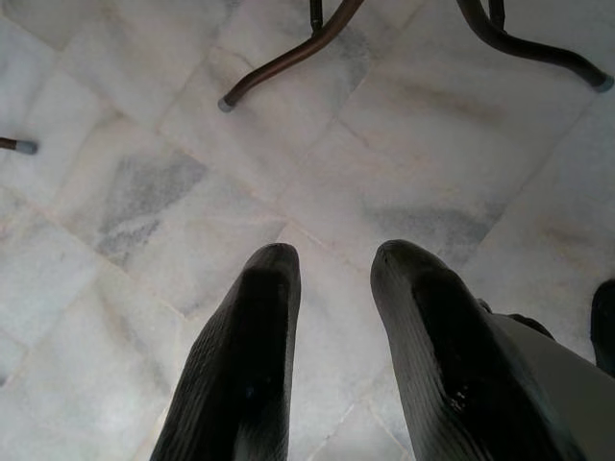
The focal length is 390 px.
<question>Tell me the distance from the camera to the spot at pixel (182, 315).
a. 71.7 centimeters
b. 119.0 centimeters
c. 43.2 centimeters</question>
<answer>a</answer>
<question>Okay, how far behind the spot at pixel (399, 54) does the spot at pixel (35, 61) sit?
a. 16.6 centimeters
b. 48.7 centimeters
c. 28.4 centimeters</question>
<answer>a</answer>
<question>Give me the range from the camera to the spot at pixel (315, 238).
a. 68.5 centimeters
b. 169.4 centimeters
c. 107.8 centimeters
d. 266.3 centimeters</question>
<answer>a</answer>
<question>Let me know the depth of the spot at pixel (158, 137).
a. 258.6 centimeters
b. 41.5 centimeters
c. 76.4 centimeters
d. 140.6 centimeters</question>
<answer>c</answer>
